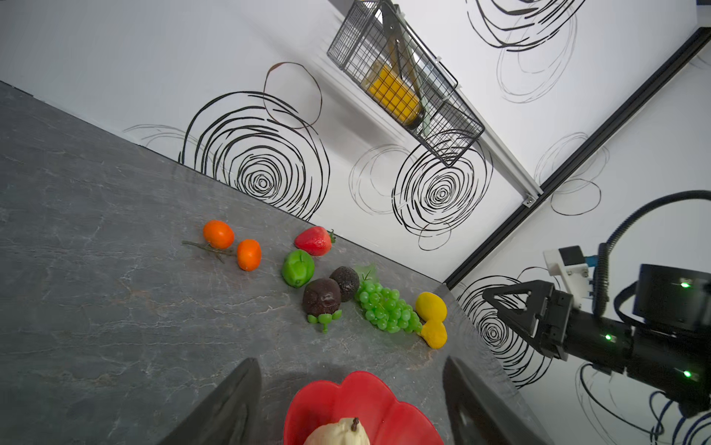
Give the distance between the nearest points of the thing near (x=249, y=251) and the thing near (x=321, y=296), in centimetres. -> 8 centimetres
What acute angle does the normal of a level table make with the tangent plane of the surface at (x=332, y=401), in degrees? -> 38°
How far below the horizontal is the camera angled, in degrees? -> 19°
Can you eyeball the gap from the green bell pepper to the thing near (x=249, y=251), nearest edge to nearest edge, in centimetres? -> 4 centimetres
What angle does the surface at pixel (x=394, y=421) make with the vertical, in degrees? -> 39°
